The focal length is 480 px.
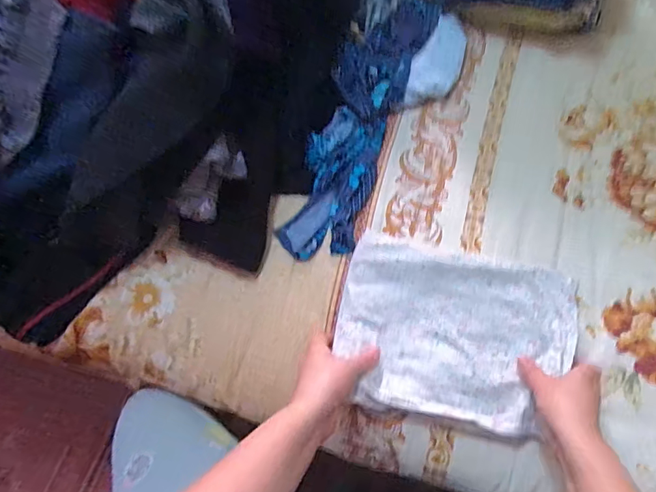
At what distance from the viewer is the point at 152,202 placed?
60.2 centimetres

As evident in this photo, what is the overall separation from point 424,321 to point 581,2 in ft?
1.649

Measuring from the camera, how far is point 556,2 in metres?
0.630

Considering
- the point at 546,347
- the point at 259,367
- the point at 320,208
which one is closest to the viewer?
the point at 546,347

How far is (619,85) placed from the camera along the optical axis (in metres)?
0.653

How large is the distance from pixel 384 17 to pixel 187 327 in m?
0.513

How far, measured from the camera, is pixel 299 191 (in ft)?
2.124

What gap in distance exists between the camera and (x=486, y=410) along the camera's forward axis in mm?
494

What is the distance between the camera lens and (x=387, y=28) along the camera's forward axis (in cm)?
68.9

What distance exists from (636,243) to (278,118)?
0.477 meters

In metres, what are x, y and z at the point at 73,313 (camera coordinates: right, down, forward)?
(-0.304, 0.080, 0.617)

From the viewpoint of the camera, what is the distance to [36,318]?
2.014 feet

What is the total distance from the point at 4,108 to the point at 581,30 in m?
0.774

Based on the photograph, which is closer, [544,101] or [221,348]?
[221,348]

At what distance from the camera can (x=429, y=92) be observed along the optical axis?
666mm

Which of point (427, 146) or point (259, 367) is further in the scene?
point (427, 146)

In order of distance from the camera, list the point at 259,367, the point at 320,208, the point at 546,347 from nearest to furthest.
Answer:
1. the point at 546,347
2. the point at 259,367
3. the point at 320,208

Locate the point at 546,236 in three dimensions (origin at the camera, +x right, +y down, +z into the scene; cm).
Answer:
(27.7, -1.2, 57.8)

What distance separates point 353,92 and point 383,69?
0.060 metres

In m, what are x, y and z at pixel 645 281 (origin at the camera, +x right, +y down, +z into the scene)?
(0.378, 0.043, 0.533)

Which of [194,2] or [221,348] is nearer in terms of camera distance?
[194,2]

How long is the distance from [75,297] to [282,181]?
11.15 inches

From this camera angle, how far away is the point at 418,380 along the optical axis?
1.664 ft
